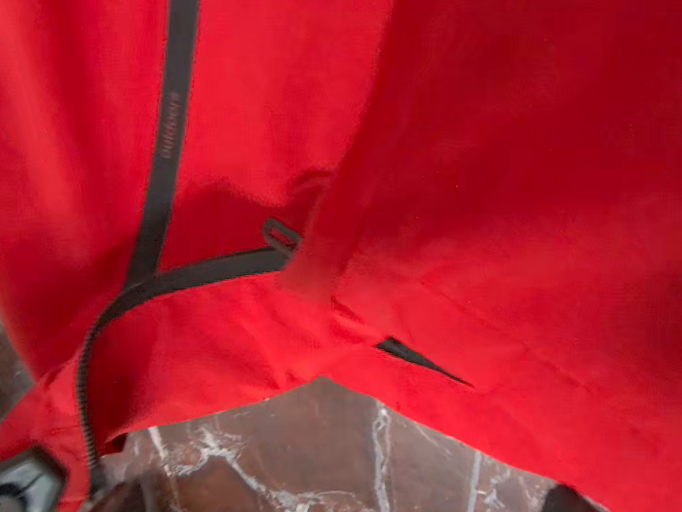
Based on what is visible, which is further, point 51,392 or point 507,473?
point 507,473

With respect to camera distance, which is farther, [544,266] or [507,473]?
[507,473]

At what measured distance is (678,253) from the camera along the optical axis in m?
0.12

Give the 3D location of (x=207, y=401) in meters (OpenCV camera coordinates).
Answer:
(-0.048, 0.049, 0.172)

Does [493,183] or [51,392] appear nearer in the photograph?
[493,183]

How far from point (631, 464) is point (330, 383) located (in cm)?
11.9

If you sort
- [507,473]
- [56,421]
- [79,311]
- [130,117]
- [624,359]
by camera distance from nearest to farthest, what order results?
[624,359], [56,421], [507,473], [130,117], [79,311]

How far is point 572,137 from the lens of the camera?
119mm

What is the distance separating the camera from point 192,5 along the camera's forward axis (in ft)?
0.60

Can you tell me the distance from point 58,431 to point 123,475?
8.91 inches

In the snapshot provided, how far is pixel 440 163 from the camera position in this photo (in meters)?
0.13

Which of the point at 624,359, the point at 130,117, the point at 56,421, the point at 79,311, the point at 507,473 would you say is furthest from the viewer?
the point at 79,311

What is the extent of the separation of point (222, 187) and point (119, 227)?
0.228 ft

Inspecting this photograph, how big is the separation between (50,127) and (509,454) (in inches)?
8.91

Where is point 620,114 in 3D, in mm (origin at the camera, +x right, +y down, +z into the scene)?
(68, -33, 115)

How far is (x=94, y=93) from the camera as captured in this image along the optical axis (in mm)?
210

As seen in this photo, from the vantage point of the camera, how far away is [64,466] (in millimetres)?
155

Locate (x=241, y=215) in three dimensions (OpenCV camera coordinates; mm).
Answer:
(-43, -16, 201)

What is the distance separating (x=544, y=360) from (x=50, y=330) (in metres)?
0.23

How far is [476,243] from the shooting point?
0.418 ft

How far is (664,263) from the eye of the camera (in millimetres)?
117

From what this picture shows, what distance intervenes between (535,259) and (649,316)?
2.9 centimetres

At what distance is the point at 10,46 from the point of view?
0.19 meters
